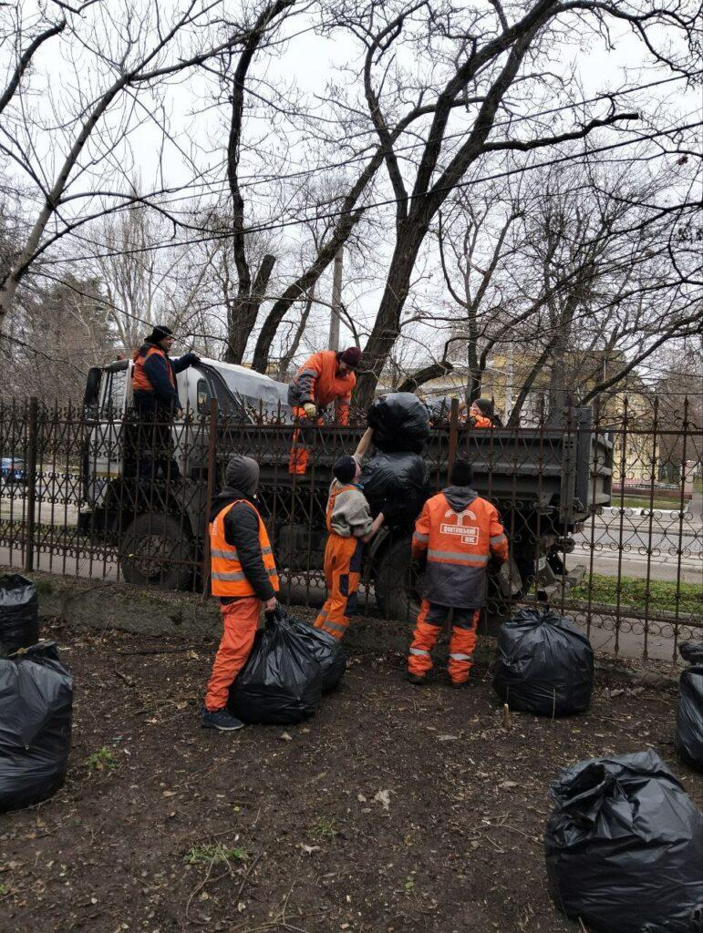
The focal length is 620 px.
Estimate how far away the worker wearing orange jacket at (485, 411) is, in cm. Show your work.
Edge pixels: (469, 417), (498, 417)
Real size ≈ 26.7 cm
Size in pixels = 498 - 469 = 29 px
Depth = focal length * real size / size in pixels = 620 * 26.7 / 29 = 570.8 cm
